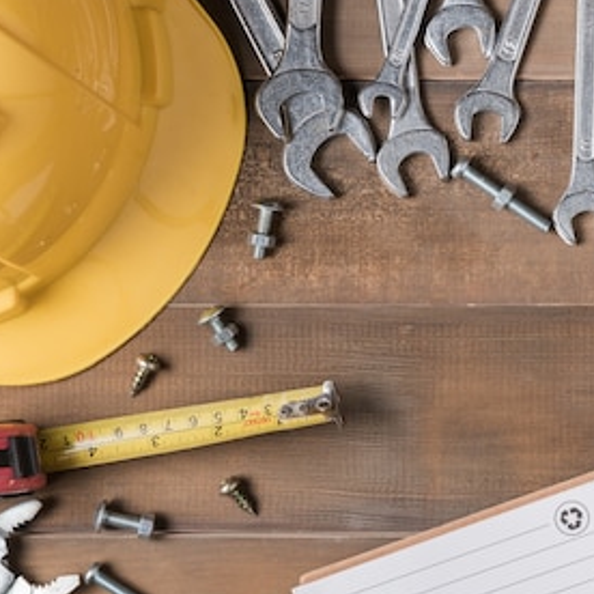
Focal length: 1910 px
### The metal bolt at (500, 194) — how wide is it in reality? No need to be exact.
0.01 metres

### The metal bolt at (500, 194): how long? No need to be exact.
0.05 metres

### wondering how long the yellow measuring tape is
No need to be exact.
0.12 metres

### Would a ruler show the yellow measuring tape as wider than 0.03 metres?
no

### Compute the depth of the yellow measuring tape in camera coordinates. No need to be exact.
0.76 metres

